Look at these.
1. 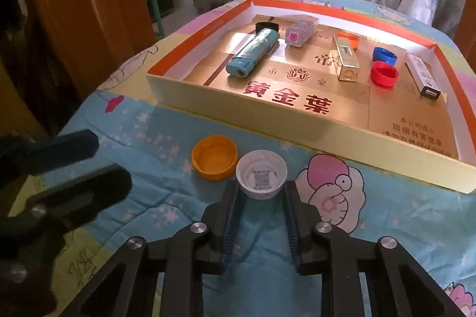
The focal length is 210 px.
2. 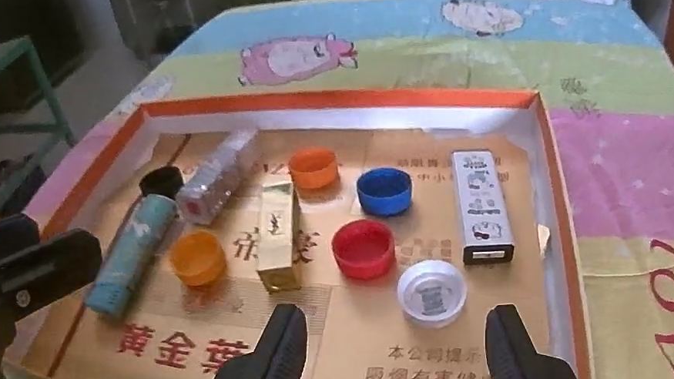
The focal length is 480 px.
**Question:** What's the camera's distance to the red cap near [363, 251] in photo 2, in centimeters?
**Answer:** 23.8 cm.

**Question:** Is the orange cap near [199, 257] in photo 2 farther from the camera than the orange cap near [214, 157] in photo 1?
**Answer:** Yes.

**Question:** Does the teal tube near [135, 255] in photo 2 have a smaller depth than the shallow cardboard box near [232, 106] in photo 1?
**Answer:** No.

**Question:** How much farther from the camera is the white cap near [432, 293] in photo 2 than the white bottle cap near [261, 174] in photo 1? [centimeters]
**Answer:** 8.1 cm.

